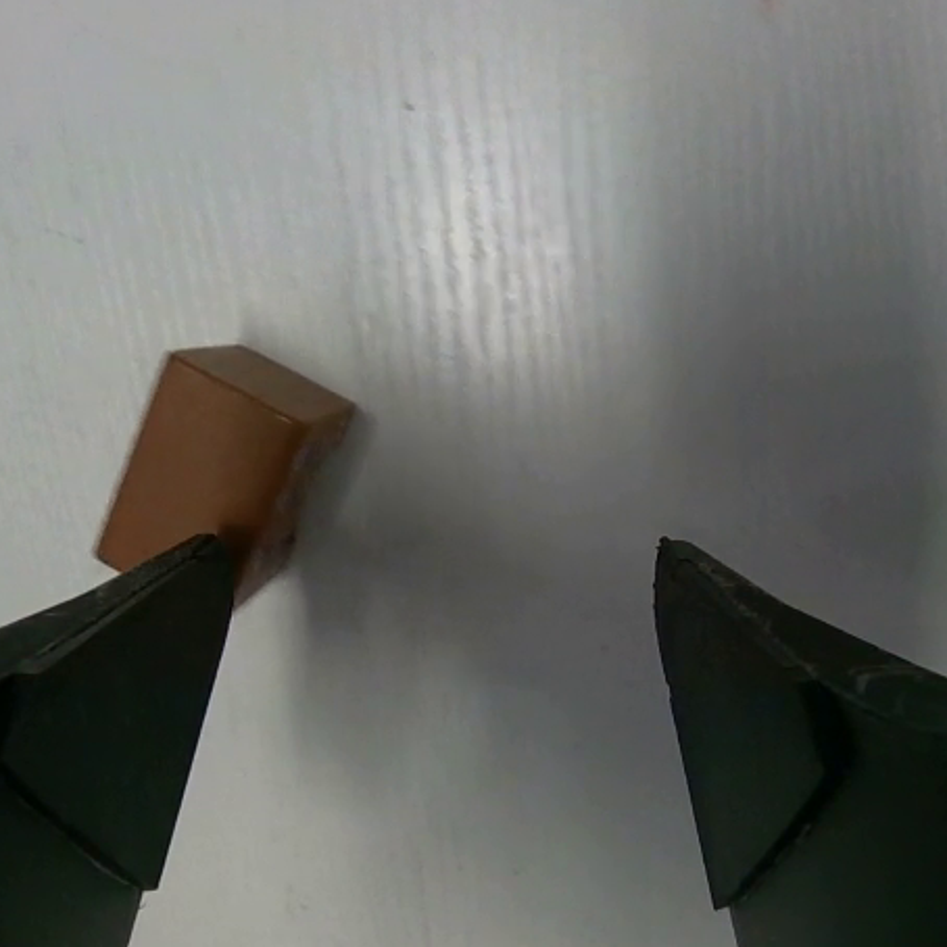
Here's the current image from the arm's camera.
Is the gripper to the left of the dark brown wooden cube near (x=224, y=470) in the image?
no
